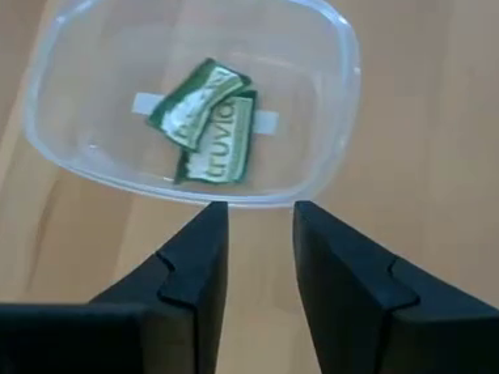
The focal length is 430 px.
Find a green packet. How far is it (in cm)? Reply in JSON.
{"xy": [177, 117], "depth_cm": 21.0}
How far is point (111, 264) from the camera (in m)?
0.218
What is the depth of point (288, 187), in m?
0.204
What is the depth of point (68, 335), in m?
0.035
